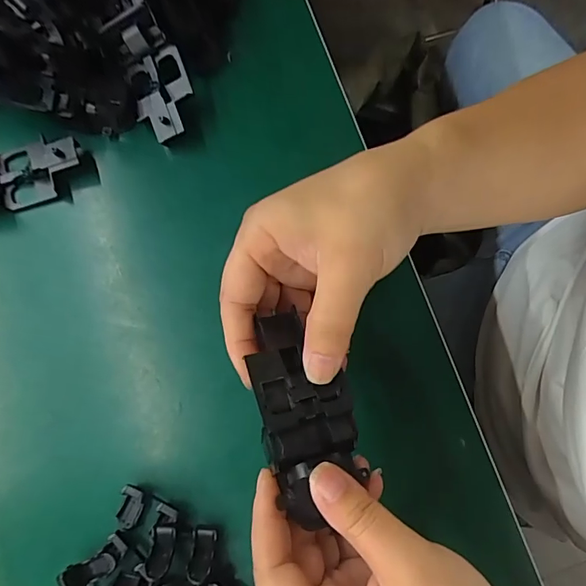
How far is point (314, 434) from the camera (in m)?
0.196
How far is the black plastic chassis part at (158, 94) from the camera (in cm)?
29.9
